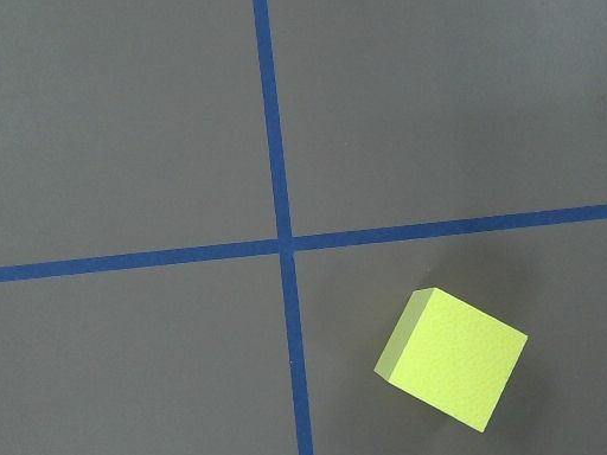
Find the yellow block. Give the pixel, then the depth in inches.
(452, 358), 12.1 in

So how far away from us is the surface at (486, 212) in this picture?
Maybe 15.0 in.

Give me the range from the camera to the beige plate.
I can't find the beige plate in this picture.

